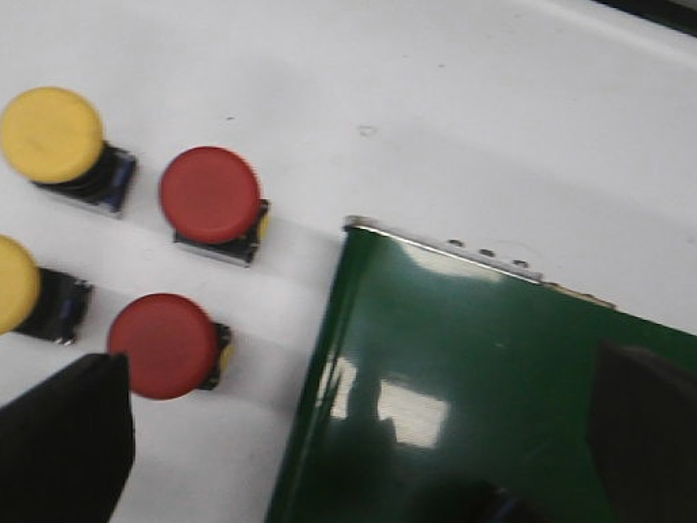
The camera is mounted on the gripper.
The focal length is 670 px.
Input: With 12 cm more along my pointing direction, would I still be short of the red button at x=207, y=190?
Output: Yes.
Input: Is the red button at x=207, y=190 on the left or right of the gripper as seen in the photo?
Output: Left.
